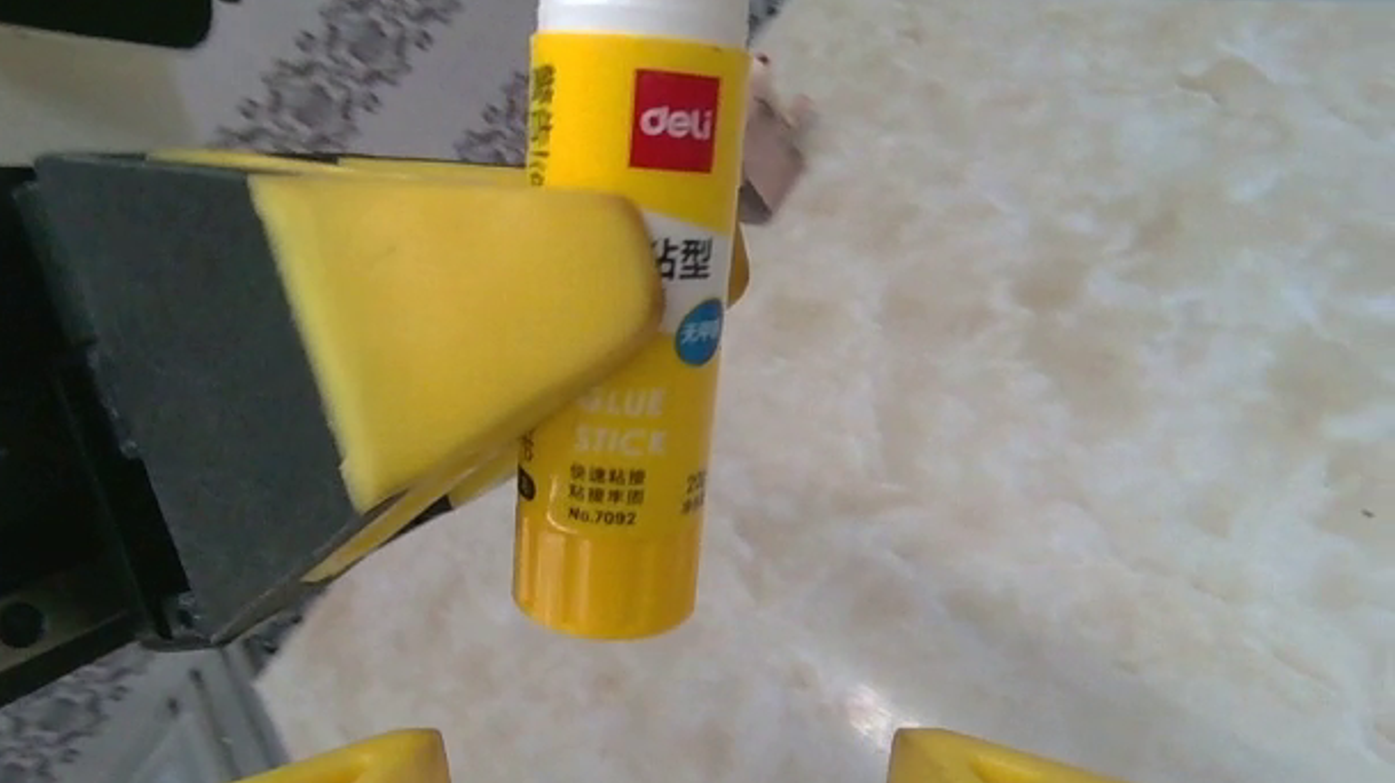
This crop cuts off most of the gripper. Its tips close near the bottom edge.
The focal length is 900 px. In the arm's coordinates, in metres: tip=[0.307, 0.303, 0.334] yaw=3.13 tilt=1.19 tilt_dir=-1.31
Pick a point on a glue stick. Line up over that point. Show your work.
Glue stick: pixel (619, 401)
Spot straight below the gripper: below the image
Offset right in the image ~ 0.005 m
Offset up in the image ~ 0.037 m
Image right, in the arm's axes = (cos(yaw), sin(yaw)) = (cos(3.13), sin(3.13)) = (-1.000, 0.012)
Image up, in the arm's axes = (-sin(yaw), cos(yaw)) = (-0.012, -1.000)
Move = offset right * image right + offset up * image up = 0.005 * (-1.000, 0.012) + 0.037 * (-0.012, -1.000) = (-0.005, -0.037) m
New position = tip + move = (0.307, 0.303) + (-0.005, -0.037) = (0.302, 0.266) m
Length of the move = sqrt((-0.005)**2 + (-0.037)**2) = 0.037 m
Lined up before the move (within 0.02 m)? 0.037 >= 0.02, so no
